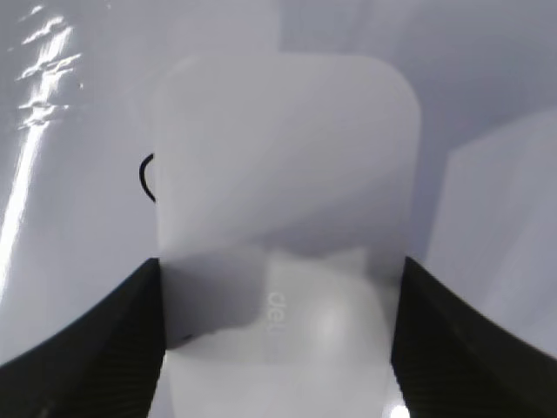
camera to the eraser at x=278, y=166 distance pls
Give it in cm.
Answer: 10.0 centimetres.
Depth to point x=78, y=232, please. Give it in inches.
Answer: 8.3 inches.
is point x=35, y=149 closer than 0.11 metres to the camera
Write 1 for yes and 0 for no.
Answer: 0
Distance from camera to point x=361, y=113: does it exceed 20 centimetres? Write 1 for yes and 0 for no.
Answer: 0
